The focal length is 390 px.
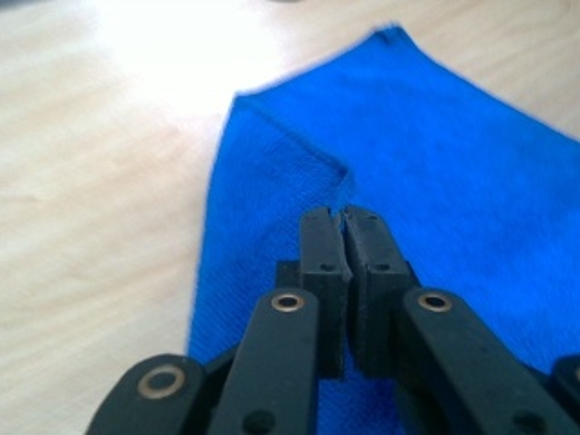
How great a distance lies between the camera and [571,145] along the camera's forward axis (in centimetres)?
21.3

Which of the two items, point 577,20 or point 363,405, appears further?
point 577,20

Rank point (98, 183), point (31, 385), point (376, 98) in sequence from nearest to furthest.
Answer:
point (31, 385)
point (98, 183)
point (376, 98)

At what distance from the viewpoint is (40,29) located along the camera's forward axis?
10.43 inches

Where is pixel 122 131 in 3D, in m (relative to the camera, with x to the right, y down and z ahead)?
(-0.088, -0.045, 0.207)

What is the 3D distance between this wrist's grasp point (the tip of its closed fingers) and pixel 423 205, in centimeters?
8.8

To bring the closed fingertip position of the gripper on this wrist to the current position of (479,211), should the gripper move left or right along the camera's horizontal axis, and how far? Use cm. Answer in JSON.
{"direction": "right", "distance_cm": 7.7}

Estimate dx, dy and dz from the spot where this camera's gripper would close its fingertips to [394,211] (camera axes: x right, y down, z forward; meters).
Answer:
(0.036, -0.010, 0.067)

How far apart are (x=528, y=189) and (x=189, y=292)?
16.9 centimetres

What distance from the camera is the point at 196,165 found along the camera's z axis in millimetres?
195

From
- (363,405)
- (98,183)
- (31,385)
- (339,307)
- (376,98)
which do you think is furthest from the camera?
(376,98)

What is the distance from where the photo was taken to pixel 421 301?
7.1cm

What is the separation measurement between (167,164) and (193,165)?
1.3 cm

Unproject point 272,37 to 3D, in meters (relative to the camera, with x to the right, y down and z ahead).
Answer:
(-0.012, -0.125, 0.272)

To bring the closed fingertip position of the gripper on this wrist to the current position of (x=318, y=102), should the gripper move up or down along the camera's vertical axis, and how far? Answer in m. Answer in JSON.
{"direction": "up", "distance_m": 0.074}

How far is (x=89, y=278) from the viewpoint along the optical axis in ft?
0.510

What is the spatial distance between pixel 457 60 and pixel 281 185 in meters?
0.175

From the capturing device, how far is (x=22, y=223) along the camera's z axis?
0.170 metres

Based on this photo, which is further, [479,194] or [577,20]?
[577,20]

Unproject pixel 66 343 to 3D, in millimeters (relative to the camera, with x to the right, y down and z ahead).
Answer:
(-79, 45, 140)

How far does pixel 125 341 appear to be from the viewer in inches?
5.55

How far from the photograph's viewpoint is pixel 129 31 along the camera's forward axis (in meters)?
0.268

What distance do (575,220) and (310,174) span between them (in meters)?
0.128

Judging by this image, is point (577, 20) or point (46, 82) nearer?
point (46, 82)

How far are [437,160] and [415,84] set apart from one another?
6.6cm

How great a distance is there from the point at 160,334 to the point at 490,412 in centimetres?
12.2

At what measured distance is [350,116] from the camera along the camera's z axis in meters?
0.220
